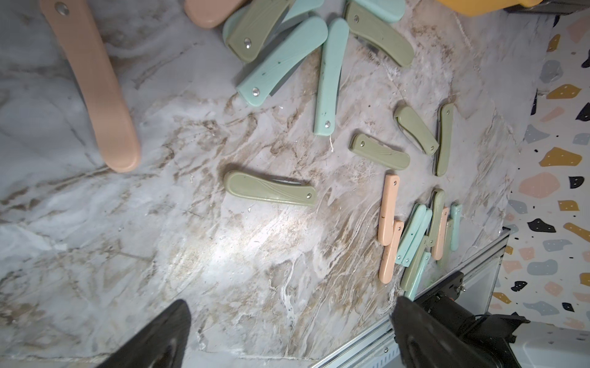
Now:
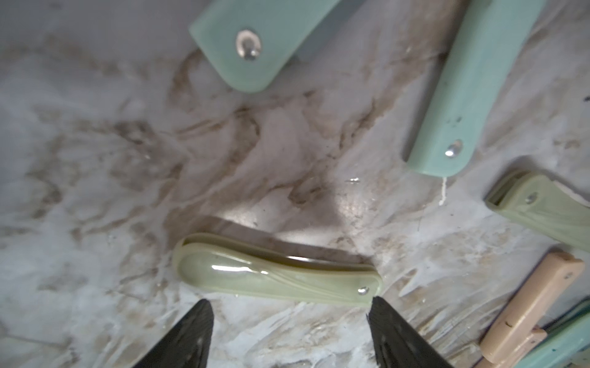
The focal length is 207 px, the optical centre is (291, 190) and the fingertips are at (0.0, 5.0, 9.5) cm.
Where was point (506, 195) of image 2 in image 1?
[353, 143]
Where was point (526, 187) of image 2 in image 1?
[359, 139]
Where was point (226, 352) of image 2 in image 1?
[243, 256]
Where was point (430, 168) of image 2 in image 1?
[320, 132]
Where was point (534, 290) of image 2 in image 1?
[386, 194]
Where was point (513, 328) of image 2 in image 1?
[385, 218]
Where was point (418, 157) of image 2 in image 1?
[316, 128]
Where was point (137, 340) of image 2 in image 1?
[194, 250]
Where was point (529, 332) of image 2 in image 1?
[393, 220]
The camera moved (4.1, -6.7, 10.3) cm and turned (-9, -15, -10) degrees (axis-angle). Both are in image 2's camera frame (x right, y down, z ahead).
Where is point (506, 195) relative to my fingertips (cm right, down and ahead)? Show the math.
In image 1: (353, 143)
Lens distortion: small, but non-square pixels can throw off triangulation
Depth: about 9.2 cm
Right of the camera = (x - centre x) * depth / focal length = (506 - 291) * 9.2 / 207 = 9.6 cm
Down from the camera = (y - centre y) * depth / focal length = (195 - 190) * 9.2 / 207 = 0.2 cm
Offset = (right, down, depth) - fingertips = (9.6, 0.2, 9.2) - (0.0, 5.0, 9.5) = (9.6, -4.8, -0.3) cm
Between the fingers? no
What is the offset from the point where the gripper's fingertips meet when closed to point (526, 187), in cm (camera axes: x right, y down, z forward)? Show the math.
In image 1: (359, 139)
Lens distortion: small
Corrected for the turn = (359, 139) rotated by (9, 15, 10) degrees = (445, 113)
Parallax in x = 445 - 526 = -81 px
Pixels from centre = 445 - 291 = 154 px
Depth = (focal length * move right - pixels from centre * move ahead) / parallax = (207 * 4.1 - 154 * 10.3) / (-81) = (848.7 - 1586.2) / (-81) = -737.5 / (-81) = 9.1 cm
Right of the camera = (x - centre x) * depth / focal length = (526 - 291) * 9.1 / 207 = 10.3 cm
Down from the camera = (y - centre y) * depth / focal length = (187 - 190) * 9.1 / 207 = -0.1 cm
Offset = (right, down, depth) - fingertips = (10.3, -0.1, 9.1) - (0.0, 5.0, 9.5) = (10.3, -5.1, -0.4) cm
Between the fingers? no
